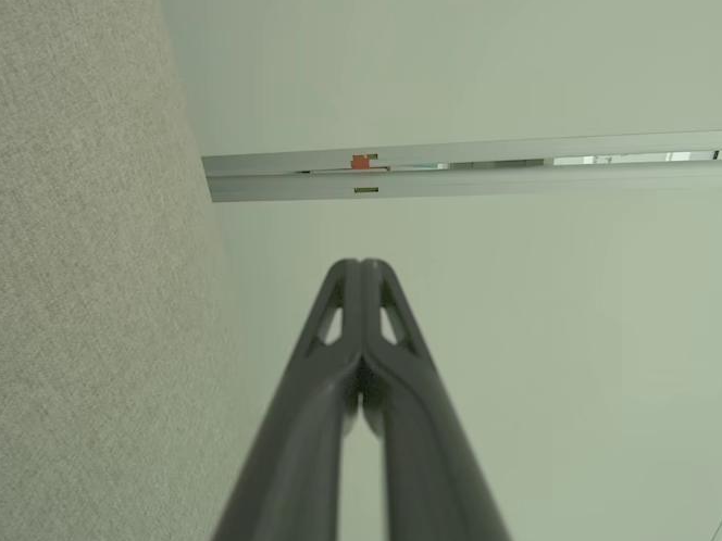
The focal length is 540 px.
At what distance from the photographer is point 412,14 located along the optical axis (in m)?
0.633

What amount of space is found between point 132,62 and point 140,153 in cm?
5.2

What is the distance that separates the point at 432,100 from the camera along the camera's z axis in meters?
0.691

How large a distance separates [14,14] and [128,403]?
0.192m

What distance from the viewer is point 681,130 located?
71.0cm

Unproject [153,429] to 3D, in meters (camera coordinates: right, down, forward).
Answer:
(-0.119, 0.092, 0.309)

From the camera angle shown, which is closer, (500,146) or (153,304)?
(153,304)

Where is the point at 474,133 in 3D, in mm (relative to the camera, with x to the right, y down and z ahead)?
(157, -189, 717)

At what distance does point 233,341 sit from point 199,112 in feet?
1.240

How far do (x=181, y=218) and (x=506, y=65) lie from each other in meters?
0.490

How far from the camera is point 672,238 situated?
0.807 metres

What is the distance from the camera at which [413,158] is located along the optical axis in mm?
739

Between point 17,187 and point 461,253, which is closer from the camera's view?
point 17,187

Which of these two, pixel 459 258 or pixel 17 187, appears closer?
pixel 17 187

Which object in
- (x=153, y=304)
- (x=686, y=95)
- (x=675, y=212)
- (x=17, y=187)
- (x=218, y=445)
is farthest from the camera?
(x=675, y=212)

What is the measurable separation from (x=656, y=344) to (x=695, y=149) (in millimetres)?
360

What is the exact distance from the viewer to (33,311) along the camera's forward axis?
209 millimetres

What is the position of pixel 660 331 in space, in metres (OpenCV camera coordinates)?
(0.510, 0.103, 0.910)

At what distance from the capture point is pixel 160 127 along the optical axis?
1.093 ft

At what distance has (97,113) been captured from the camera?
0.843 feet

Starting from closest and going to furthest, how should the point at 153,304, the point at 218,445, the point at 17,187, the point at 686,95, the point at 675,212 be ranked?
1. the point at 17,187
2. the point at 153,304
3. the point at 218,445
4. the point at 686,95
5. the point at 675,212

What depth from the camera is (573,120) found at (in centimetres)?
70.5

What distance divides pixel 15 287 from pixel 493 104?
62.6 centimetres
